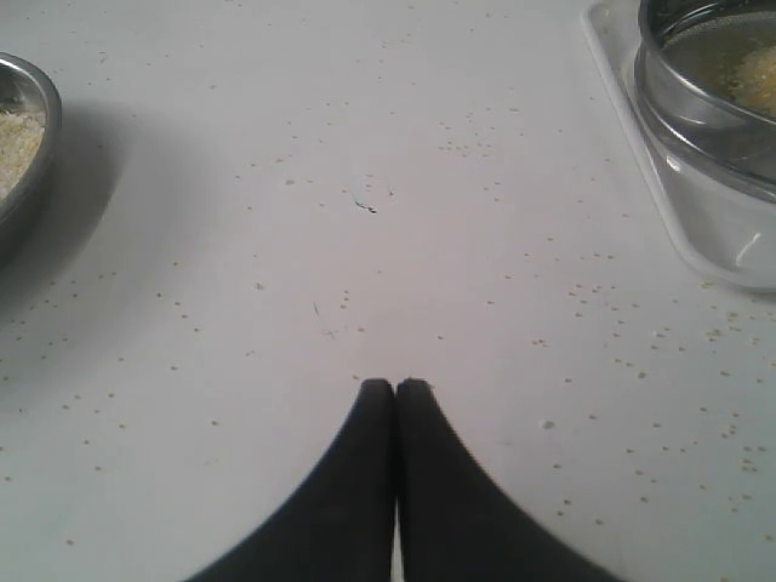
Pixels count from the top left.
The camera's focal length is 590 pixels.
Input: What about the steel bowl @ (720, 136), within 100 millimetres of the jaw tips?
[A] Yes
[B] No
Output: B
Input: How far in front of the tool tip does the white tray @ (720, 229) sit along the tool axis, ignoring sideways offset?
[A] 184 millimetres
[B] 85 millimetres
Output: A
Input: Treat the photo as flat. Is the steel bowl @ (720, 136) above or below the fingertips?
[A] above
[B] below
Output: A
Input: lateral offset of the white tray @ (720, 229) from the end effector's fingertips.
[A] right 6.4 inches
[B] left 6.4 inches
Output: A
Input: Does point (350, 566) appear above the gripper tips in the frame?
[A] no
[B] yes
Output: A
